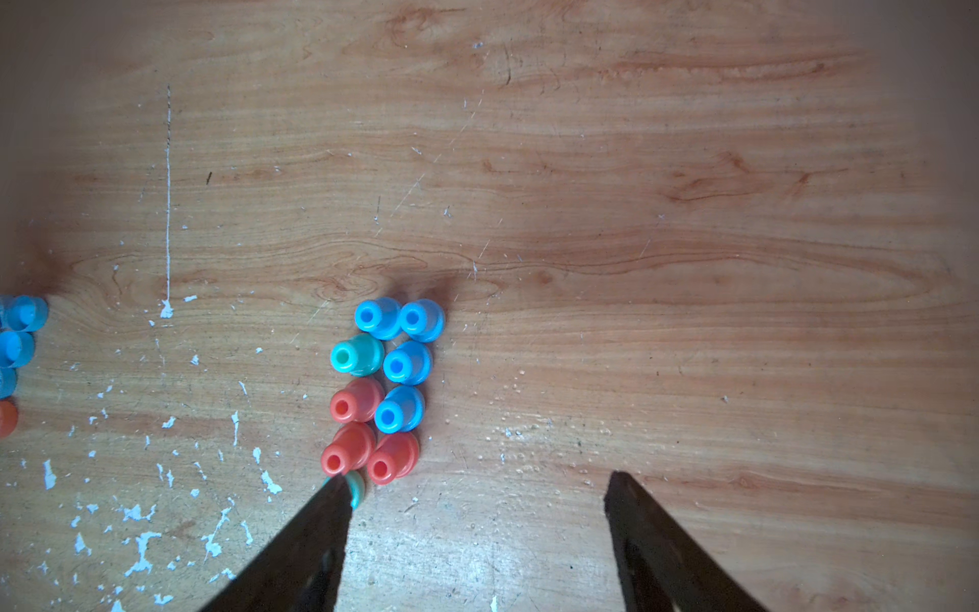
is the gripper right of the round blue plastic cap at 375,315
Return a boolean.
true

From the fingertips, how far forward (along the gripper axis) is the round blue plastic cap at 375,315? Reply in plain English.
Along the tool axis, the round blue plastic cap at 375,315 sits beyond the tool tip by 11 centimetres.

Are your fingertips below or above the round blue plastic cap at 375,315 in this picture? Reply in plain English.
The fingertips appear below the round blue plastic cap at 375,315 in the picture.

